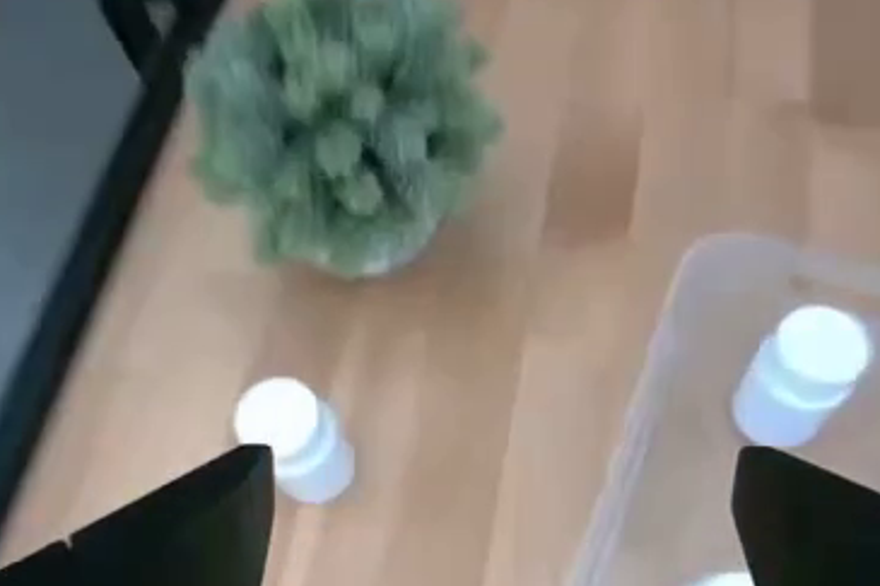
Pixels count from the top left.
Operator: Relative to the gripper's current aim, how far over and up or down is the green plant (inches)? Roughly is fine.
Robot: 2 in left / 1 in up.
Operator: Would the hand remain short of the white cap located at (278, 403) following a 20 in forward move along its axis? Answer yes or no.
Robot: No.
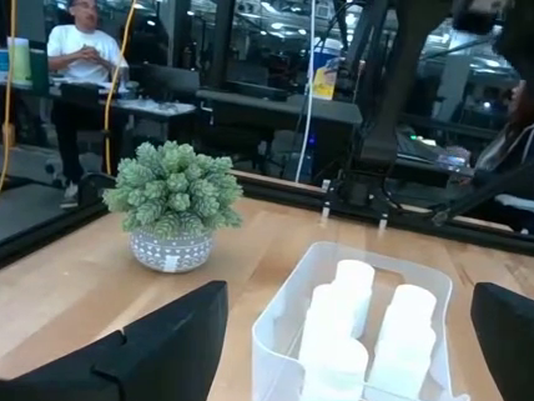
Operator: Would the hand remain short of the green plant following a 20 in forward move along its axis? Answer yes or no.
Robot: No.
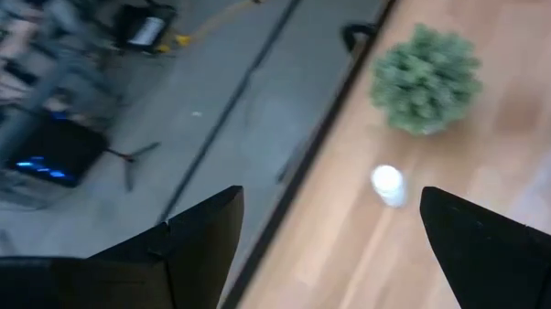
Operator: Would the hand remain short of the green plant following a 30 in forward move along its axis? Answer yes or no.
Robot: No.
